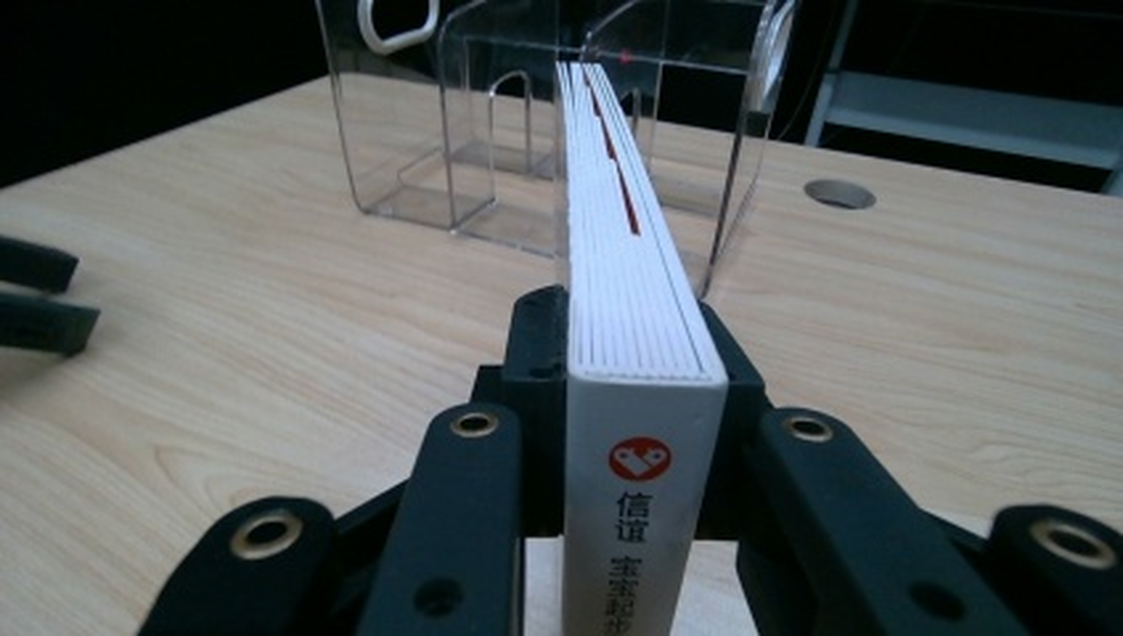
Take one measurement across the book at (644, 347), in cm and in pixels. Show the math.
Physical size ≈ 1.9 cm
Opposite edges: (568, 348), (716, 347)
Size in pixels = √((716 - 568)² + (348 - 347)²) = 148 px
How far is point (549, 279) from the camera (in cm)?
32.7
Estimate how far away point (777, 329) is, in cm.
29.3
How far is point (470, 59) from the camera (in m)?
0.321
